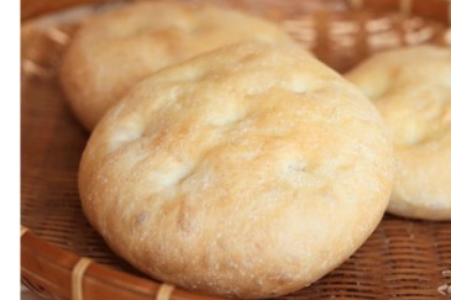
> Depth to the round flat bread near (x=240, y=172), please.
About 45.0 centimetres
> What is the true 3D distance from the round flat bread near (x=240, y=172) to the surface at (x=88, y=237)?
About 8.7 centimetres
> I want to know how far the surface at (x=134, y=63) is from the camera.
About 56.8 centimetres
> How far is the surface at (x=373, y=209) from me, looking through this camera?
About 45.6 centimetres
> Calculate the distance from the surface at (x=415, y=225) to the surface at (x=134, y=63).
About 15.5 centimetres
